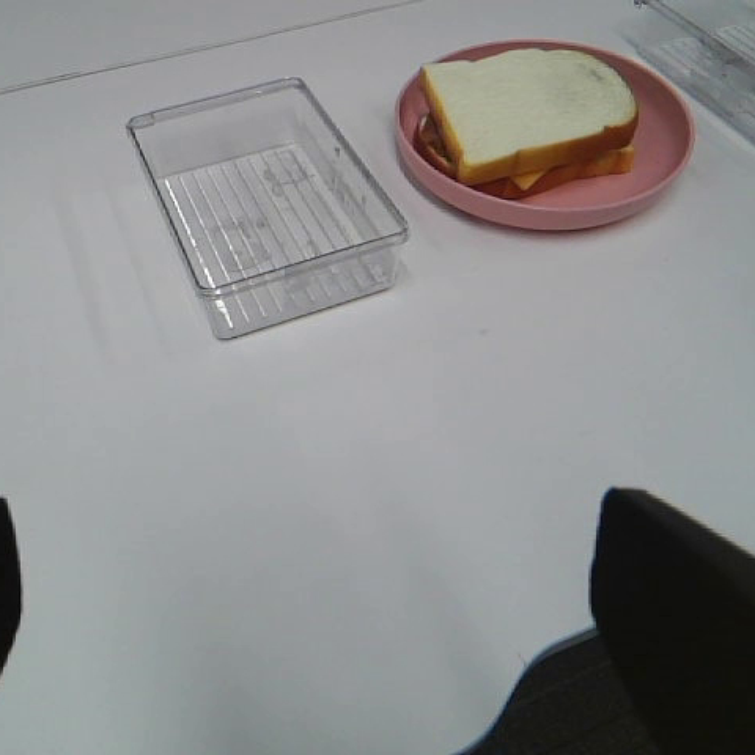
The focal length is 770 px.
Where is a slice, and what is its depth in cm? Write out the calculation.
Position in the image: (518, 110)
Endpoints: (438, 127), (627, 86)
Size in the image = √((627 - 438)² + (127 - 86)²) = 193 px
Actual size ≈ 13.7 cm
Depth = focal length × actual size / size in the image = 770 × 13.7 / 193 = 54.7 cm
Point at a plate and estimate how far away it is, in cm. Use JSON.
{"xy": [587, 203], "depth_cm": 53.9}
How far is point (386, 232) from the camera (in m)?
0.494
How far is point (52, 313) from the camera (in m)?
0.497
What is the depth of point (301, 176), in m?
0.578
